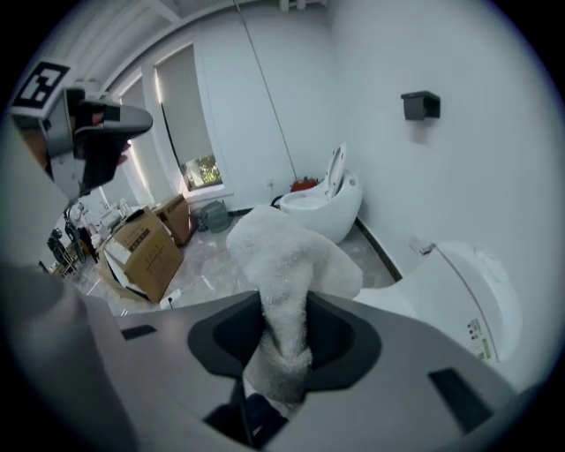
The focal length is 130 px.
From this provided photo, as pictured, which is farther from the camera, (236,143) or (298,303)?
(236,143)

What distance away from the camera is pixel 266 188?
1667mm

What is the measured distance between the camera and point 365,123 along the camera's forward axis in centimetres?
81.4

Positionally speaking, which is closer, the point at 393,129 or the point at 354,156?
the point at 393,129

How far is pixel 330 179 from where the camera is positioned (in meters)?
1.05

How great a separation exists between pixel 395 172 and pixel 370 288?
0.80 m

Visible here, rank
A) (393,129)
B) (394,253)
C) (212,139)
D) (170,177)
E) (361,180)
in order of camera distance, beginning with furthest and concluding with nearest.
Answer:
(170,177) > (212,139) > (361,180) > (394,253) > (393,129)

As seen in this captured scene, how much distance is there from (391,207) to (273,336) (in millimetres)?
1058

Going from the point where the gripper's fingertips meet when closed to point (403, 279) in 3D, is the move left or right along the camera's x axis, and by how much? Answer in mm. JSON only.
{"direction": "right", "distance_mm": 446}

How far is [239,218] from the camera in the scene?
1.79 meters

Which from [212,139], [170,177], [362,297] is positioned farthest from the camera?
[170,177]

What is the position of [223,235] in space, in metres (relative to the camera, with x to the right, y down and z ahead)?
(-0.747, 0.085, 1.511)

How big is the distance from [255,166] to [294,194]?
0.68 metres

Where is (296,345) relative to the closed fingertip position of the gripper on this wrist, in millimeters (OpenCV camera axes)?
(15, 36, -25)

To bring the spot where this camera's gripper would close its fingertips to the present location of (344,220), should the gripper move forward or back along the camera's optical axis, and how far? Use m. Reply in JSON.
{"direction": "forward", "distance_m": 0.857}

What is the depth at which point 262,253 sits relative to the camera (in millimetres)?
98

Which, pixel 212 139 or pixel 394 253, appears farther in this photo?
pixel 212 139

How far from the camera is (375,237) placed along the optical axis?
1.02m

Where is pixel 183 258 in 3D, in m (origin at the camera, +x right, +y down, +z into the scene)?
(-1.124, 0.329, 1.226)

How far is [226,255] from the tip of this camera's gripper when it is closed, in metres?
1.28

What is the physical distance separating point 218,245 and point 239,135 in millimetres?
1269

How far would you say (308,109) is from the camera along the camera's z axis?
43.59 inches

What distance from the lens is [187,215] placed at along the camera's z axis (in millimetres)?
1520

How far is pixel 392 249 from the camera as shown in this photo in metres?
0.82

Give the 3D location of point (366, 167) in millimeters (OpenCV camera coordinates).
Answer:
(699, -527, 989)

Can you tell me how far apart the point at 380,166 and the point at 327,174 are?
17.30 inches

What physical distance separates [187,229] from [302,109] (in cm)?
195.8
